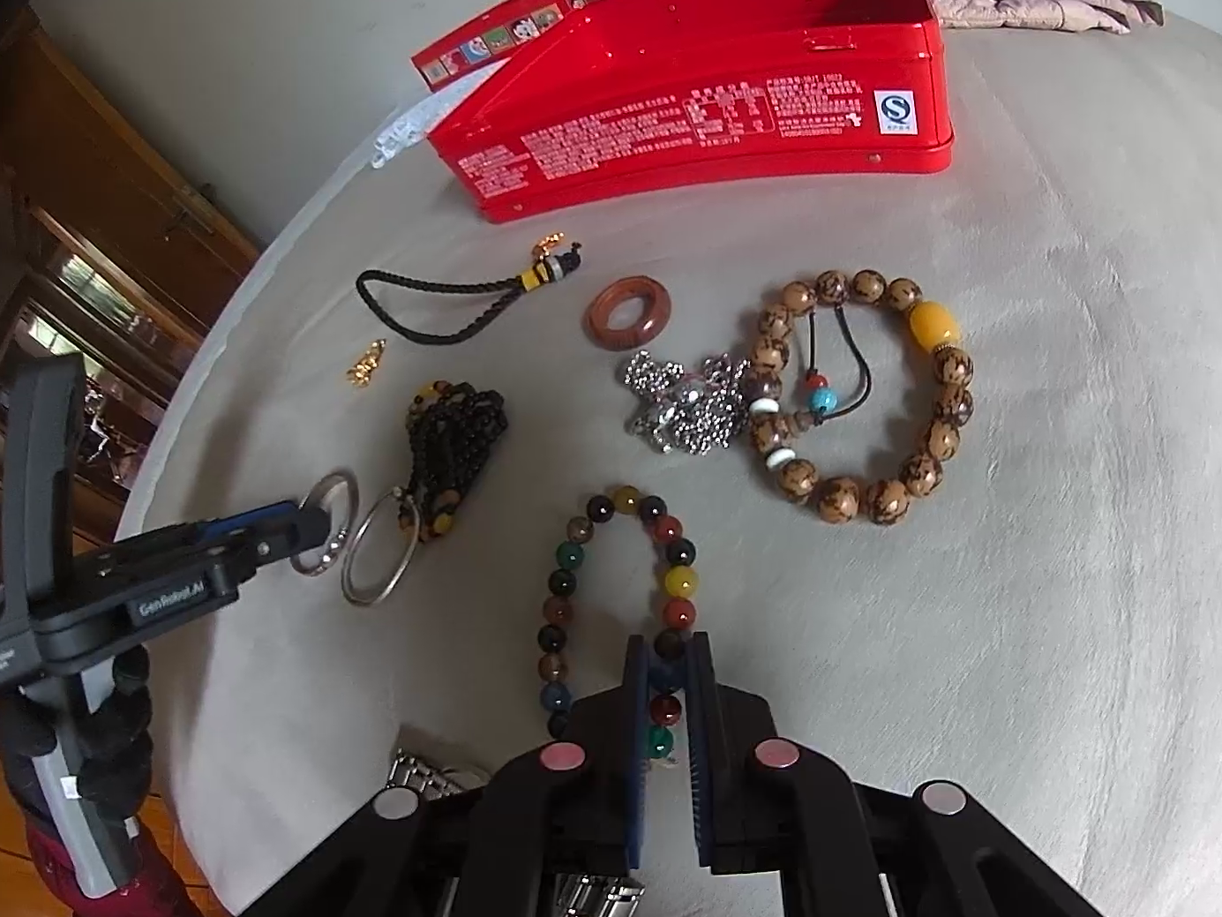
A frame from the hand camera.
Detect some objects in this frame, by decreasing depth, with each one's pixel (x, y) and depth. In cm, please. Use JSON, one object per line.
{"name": "brown ring", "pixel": [656, 312], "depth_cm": 17.2}
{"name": "multicolored bead bracelet", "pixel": [773, 432], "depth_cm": 13.6}
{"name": "multicolored bead bracelet", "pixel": [678, 580], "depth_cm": 13.6}

